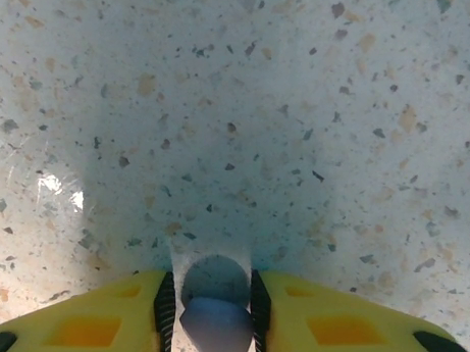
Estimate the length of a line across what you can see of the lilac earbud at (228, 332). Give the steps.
True span ≈ 1.3 cm
Edge pixels: (197, 347), (251, 322)
Apparent span = √((251 − 197)² + (347 − 322)²) = 60 px
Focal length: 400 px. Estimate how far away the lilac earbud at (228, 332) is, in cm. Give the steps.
Depth = focal length × true span / apparent span = 400 × 1.3 / 60 = 8.7 cm
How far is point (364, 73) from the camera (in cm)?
7.8
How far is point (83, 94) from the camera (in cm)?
7.9
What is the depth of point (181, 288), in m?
0.093
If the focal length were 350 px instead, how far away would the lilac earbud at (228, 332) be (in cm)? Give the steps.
Depth = focal length × true span / apparent span = 350 × 1.3 / 60 = 7.6 cm
